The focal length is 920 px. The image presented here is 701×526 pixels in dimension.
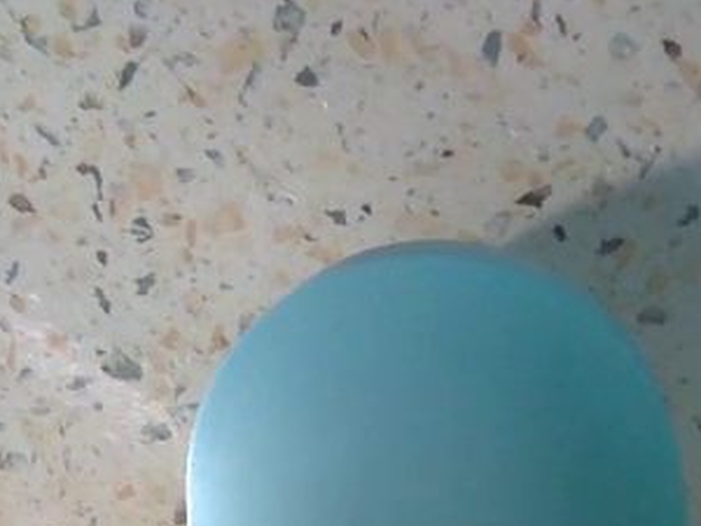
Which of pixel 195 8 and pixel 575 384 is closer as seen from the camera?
pixel 575 384

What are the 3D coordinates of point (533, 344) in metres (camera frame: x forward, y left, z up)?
(0.069, -0.014, -0.006)

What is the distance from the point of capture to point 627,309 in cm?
9.1

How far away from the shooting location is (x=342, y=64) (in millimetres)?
95

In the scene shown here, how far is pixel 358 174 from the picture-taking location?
0.096 metres

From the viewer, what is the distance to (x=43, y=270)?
0.342 ft

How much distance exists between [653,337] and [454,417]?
31 mm

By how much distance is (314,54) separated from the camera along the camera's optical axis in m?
0.096

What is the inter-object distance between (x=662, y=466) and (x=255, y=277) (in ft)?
0.158

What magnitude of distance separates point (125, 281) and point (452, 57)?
0.139ft

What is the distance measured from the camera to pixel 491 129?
3.64 inches

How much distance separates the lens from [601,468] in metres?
0.068

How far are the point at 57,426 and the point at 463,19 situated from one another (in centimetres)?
6.3

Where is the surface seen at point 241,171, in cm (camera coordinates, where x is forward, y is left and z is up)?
(9.9, 1.1, 0.9)

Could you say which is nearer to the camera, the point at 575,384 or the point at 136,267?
the point at 575,384

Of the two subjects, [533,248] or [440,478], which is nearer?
[440,478]

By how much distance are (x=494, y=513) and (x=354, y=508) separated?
0.011 metres

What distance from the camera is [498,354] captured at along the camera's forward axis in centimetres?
6.9

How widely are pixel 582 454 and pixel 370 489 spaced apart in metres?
0.017

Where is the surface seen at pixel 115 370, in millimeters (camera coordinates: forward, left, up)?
(104, 26, -12)

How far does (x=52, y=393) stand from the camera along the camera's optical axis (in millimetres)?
106
